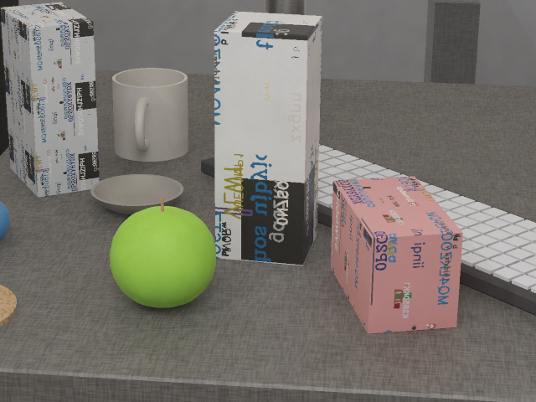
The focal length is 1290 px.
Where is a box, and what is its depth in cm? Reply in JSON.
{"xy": [266, 136], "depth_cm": 103.9}
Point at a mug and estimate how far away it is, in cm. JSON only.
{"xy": [150, 114], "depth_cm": 130.2}
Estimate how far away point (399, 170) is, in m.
1.302
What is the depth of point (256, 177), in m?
1.053
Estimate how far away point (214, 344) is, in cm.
93.9
